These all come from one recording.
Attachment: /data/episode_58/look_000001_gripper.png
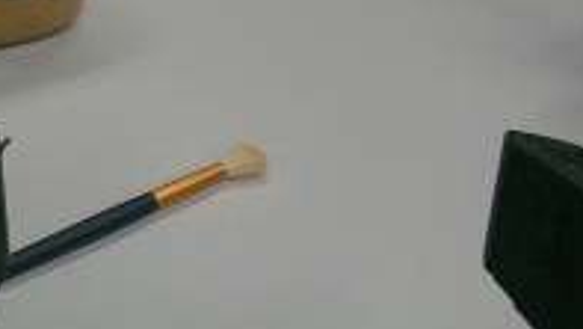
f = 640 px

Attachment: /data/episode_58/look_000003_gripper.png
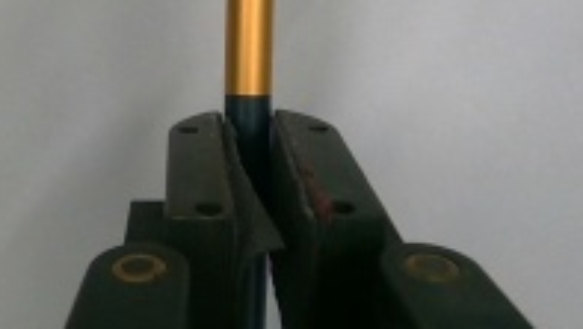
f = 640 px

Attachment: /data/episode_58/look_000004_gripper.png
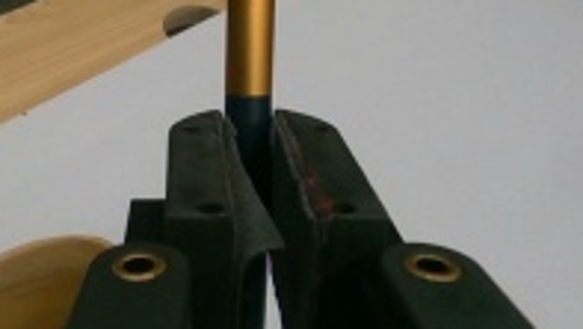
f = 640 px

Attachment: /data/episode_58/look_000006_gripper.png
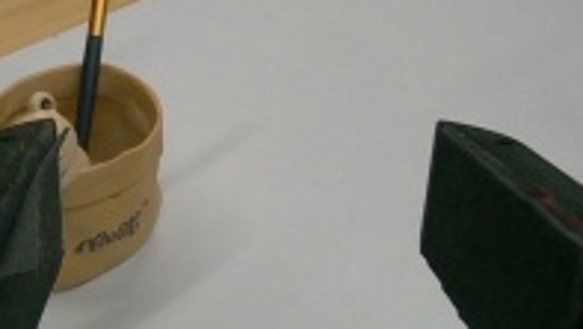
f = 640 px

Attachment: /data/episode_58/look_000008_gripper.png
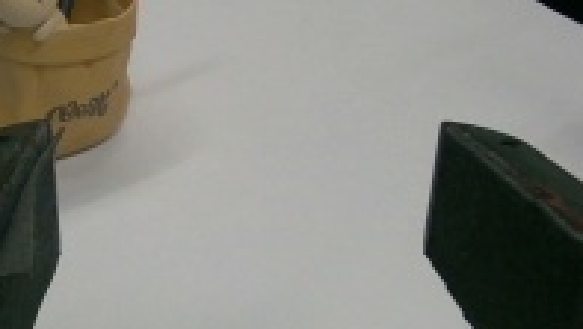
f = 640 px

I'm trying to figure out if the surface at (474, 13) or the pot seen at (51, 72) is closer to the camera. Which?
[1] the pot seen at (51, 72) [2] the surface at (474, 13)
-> 1
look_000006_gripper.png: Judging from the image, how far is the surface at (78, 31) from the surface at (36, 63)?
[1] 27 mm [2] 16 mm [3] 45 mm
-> 3
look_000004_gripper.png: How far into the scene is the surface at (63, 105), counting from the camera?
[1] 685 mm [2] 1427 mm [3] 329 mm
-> 3
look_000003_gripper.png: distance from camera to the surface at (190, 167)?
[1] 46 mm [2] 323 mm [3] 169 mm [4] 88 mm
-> 4
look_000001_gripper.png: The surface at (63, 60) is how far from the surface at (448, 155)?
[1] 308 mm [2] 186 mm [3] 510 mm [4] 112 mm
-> 2
